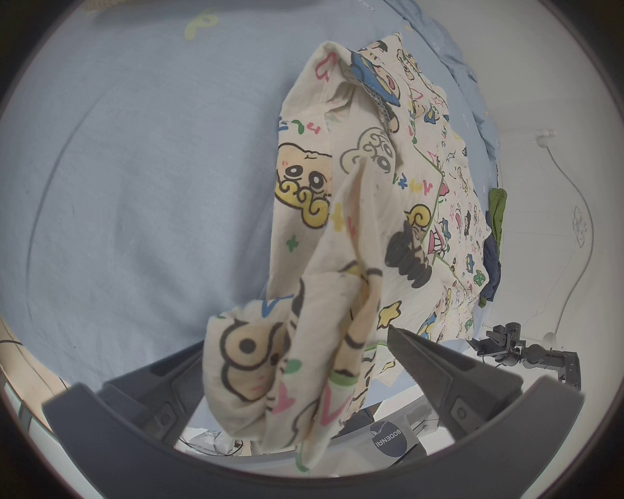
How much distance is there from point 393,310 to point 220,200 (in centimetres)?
11.8

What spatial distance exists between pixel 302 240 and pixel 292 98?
0.09m

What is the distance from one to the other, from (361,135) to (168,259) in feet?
0.40

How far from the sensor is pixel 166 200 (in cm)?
6.0

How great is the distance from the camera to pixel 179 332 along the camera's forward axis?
0.07 m

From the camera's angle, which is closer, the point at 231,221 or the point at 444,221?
the point at 231,221

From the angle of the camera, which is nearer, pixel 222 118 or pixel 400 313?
pixel 222 118

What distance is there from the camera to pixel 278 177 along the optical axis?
0.265 ft

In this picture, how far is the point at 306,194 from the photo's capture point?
0.274 feet

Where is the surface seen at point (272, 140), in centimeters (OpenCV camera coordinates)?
(-2.1, -5.9, 8.0)

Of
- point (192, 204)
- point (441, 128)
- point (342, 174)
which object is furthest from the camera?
point (441, 128)

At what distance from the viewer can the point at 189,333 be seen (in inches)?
2.67

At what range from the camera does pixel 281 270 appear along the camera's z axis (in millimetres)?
88

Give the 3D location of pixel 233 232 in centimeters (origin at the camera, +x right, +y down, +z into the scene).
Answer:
(-3.7, -0.8, 7.6)

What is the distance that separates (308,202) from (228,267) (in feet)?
0.17

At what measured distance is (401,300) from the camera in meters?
0.10

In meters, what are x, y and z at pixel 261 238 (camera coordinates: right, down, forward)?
(-0.025, -0.006, 0.083)

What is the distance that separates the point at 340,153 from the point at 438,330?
0.26 metres

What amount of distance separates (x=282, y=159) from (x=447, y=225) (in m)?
0.23

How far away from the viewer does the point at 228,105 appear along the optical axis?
66mm

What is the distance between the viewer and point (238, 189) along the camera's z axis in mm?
75

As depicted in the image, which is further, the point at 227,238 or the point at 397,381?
the point at 397,381

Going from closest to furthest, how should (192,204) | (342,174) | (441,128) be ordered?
1. (192,204)
2. (342,174)
3. (441,128)
